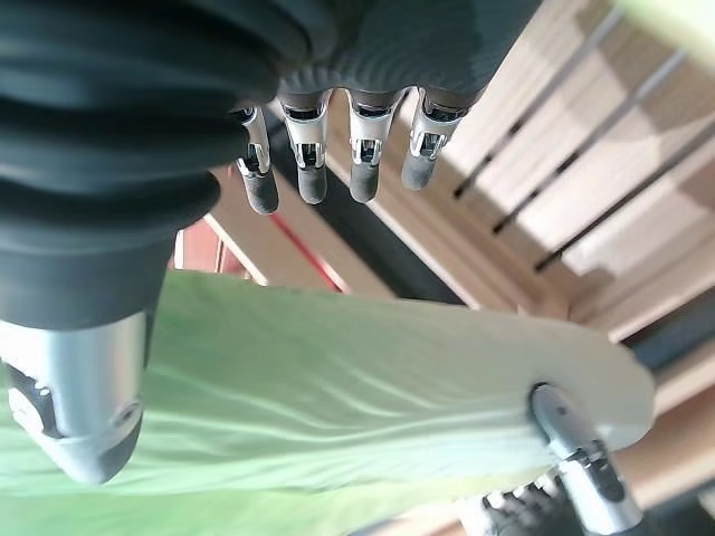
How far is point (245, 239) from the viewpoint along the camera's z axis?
0.439 meters

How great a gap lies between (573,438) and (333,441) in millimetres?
117

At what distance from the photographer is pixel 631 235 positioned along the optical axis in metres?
0.429

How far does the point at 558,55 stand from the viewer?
41.9 centimetres

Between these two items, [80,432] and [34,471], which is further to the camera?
[34,471]

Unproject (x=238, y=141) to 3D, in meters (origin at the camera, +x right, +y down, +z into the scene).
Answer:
(-0.018, -0.026, 0.063)

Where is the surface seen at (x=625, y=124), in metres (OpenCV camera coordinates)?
(0.325, -0.184, 0.402)

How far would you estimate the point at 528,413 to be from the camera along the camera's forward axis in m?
0.164

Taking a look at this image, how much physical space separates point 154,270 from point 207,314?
1.84 inches

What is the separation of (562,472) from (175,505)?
0.194m

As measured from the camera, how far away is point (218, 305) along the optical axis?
110 millimetres

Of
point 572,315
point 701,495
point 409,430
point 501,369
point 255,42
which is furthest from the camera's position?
point 572,315

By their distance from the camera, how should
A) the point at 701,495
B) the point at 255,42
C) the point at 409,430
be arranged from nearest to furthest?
1. the point at 255,42
2. the point at 409,430
3. the point at 701,495

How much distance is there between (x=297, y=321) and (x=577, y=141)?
0.476 m

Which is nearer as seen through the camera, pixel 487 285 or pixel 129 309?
pixel 129 309

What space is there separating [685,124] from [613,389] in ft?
1.137

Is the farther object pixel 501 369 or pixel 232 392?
pixel 501 369

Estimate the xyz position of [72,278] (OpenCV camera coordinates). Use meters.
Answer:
(-0.040, -0.001, 0.052)

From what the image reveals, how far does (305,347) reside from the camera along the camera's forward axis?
11.9 cm

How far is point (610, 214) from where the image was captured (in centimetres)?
43.7

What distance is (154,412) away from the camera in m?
0.096

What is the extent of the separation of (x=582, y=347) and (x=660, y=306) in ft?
0.626

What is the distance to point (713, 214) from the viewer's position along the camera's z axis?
14.87 inches
